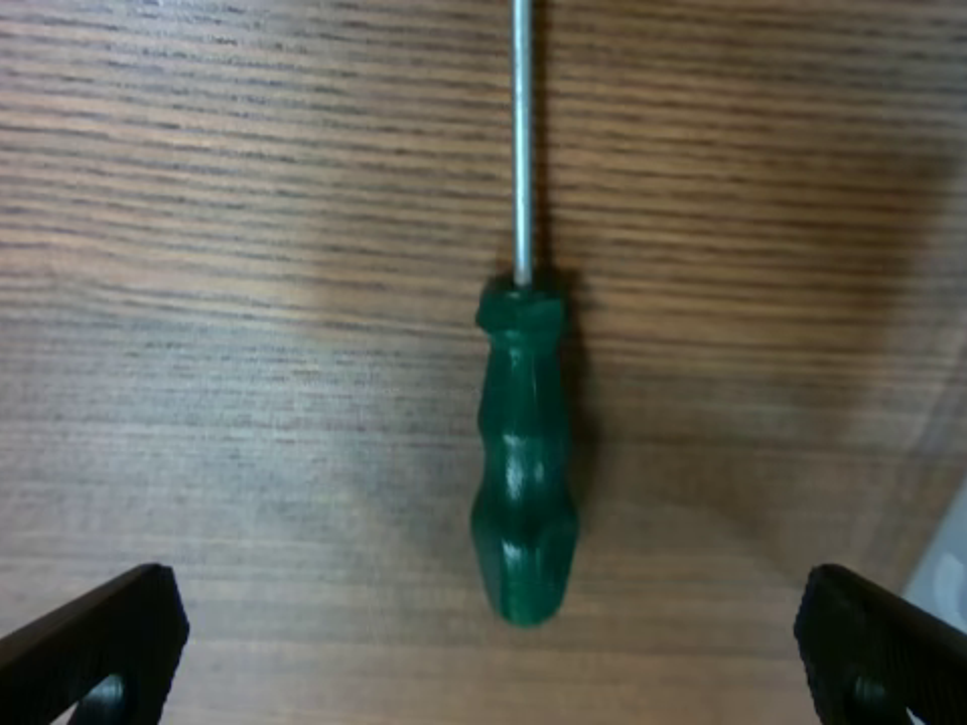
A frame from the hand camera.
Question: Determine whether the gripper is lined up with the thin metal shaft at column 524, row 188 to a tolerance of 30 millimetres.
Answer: No.

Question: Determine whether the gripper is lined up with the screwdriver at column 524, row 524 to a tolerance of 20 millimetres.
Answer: Yes.

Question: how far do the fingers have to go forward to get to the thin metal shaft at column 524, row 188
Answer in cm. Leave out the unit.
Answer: 3.5

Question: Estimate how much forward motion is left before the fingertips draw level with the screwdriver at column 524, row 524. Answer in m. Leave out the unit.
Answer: 0.024

